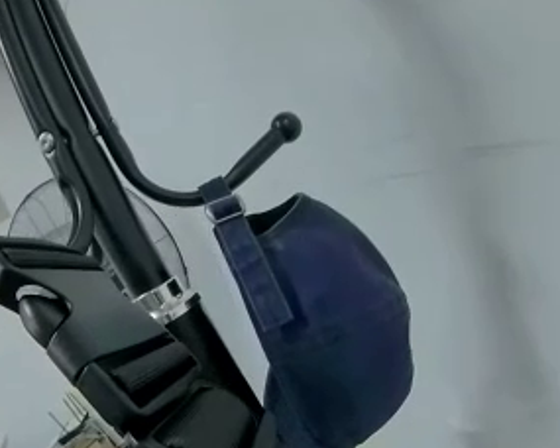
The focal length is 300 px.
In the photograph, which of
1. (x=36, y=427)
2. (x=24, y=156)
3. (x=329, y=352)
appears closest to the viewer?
(x=329, y=352)

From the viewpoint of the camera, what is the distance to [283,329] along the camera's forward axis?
16.2 cm

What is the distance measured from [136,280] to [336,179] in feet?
1.565

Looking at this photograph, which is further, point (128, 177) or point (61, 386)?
point (61, 386)

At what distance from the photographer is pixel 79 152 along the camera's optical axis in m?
0.171

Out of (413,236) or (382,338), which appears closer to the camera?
(382,338)

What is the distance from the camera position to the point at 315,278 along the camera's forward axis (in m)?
0.173

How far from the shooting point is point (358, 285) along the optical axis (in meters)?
0.178

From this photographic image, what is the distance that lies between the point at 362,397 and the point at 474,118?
41.5 cm

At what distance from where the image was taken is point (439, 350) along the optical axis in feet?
1.785

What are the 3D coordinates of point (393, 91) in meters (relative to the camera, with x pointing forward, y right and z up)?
(0.468, 0.174, 0.213)

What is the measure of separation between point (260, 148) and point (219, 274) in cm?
95.1

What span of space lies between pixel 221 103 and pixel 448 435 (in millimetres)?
1005

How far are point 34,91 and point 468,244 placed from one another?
1.821 feet

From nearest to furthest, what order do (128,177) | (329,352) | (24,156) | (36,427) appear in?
1. (329,352)
2. (128,177)
3. (36,427)
4. (24,156)

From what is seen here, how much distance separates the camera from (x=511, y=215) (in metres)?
0.398

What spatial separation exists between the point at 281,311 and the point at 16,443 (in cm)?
243.9

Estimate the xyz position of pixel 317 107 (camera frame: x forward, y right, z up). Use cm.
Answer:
(57.0, 6.8, 21.7)

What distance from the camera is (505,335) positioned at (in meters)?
0.438

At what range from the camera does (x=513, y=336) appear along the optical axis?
42.8 cm

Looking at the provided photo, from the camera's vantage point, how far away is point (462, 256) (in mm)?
467

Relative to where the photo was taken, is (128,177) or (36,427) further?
(36,427)

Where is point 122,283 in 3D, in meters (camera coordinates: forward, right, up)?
(0.182, -0.105, -0.035)
